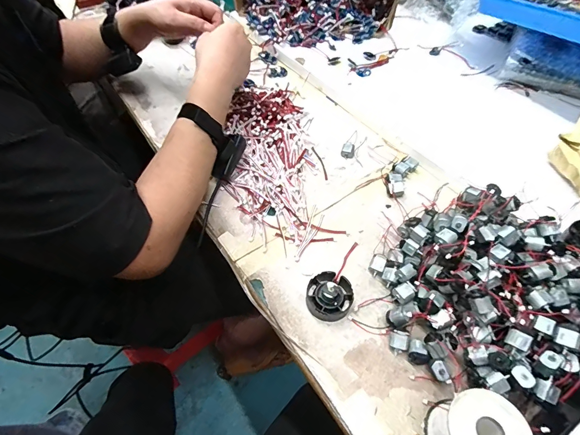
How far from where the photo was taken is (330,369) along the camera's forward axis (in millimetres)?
377

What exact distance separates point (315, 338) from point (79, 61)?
0.683 m

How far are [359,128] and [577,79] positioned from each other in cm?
35.8

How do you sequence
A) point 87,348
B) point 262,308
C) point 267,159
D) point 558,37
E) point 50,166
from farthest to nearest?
point 87,348 → point 558,37 → point 267,159 → point 262,308 → point 50,166

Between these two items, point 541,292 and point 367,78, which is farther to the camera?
point 367,78

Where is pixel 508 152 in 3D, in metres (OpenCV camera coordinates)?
(0.346, -0.103, 0.573)

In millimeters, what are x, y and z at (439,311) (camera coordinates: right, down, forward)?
(161, 102, 387)

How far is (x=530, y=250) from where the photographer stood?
1.275 ft

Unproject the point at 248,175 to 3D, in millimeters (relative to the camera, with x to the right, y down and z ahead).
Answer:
(-66, -65, 534)

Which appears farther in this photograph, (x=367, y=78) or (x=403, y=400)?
(x=367, y=78)

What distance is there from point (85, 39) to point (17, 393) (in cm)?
103.0

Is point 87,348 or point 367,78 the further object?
point 87,348

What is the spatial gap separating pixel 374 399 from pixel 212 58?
45.6cm

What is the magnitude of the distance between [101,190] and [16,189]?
0.251ft

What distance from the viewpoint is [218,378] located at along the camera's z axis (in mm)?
1037

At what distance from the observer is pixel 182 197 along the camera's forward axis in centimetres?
42.5

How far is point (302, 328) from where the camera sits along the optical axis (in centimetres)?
40.2

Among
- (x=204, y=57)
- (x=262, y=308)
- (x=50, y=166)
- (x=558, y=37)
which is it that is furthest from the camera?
(x=558, y=37)

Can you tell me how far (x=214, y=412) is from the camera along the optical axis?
0.989 metres

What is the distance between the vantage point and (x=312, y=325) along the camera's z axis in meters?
0.406

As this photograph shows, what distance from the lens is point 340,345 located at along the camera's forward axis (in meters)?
0.393

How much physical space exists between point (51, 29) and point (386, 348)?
2.554 feet

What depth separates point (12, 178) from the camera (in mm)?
296
